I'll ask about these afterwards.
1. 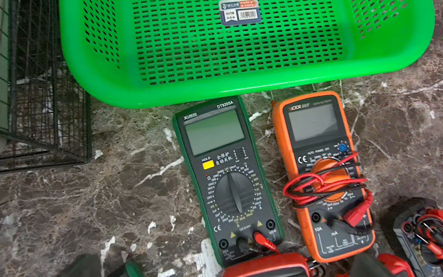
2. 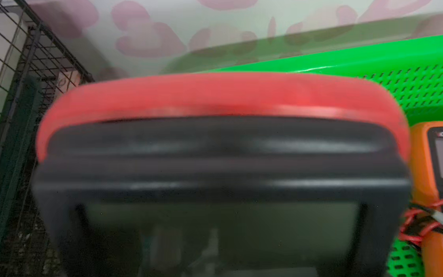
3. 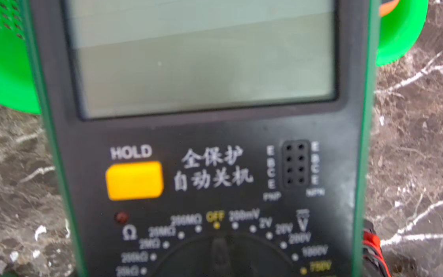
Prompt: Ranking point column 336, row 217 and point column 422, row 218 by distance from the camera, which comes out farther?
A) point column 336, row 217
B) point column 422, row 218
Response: B

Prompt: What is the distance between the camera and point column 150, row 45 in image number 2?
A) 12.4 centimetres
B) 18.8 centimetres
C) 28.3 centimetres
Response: C

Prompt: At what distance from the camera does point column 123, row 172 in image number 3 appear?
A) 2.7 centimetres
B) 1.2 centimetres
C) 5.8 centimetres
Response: C

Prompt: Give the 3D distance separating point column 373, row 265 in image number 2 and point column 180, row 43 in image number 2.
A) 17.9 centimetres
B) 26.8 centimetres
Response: B

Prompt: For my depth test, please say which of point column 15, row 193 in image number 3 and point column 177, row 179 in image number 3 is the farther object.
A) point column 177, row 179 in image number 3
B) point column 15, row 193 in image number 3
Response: B

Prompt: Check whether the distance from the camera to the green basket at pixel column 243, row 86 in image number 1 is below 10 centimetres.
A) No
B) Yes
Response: A

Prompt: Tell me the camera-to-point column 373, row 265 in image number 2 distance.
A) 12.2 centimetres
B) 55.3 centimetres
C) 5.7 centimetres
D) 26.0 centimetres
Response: C

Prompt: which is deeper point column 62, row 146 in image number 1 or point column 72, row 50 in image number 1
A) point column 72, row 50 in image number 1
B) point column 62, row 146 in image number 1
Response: B

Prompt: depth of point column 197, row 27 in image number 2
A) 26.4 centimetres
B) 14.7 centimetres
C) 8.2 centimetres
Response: A

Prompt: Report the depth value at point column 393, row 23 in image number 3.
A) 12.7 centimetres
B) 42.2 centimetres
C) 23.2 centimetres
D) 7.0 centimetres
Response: C

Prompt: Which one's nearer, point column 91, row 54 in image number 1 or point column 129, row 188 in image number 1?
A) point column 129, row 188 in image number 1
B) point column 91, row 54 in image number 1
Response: B

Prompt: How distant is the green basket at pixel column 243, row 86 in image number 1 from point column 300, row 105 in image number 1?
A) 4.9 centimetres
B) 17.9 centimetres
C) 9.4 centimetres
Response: C

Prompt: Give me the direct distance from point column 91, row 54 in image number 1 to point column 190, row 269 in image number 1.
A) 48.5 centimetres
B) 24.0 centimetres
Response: B

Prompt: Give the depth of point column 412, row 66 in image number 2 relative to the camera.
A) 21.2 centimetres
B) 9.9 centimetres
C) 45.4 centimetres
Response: A

